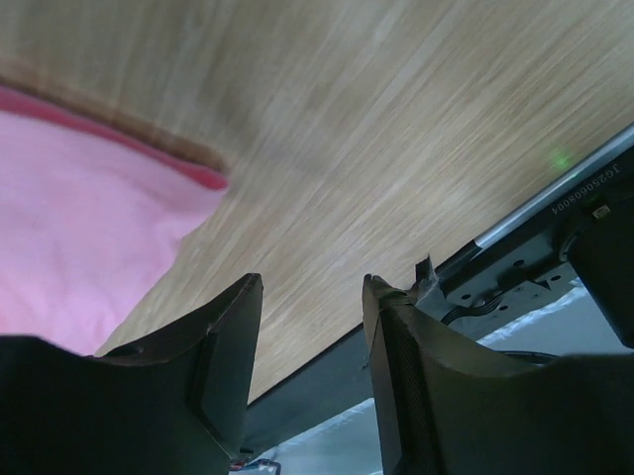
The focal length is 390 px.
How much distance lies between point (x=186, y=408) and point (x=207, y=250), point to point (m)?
Just about 0.137 m.
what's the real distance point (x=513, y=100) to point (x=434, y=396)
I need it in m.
About 0.130 m.
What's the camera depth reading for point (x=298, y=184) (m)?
Point (x=298, y=184) sits about 0.171 m away.
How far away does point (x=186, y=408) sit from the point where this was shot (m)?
Around 0.068 m.
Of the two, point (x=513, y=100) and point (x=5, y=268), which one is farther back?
I think point (x=5, y=268).
